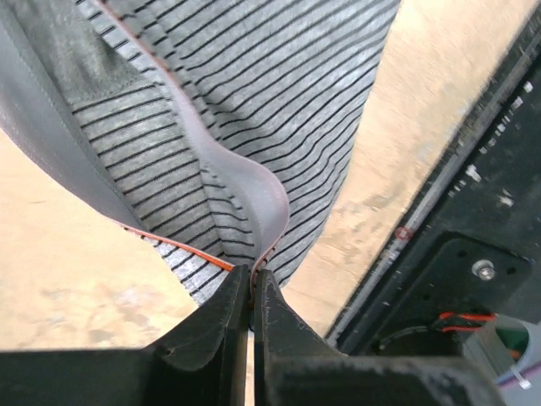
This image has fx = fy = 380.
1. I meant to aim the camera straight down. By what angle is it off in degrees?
29°.
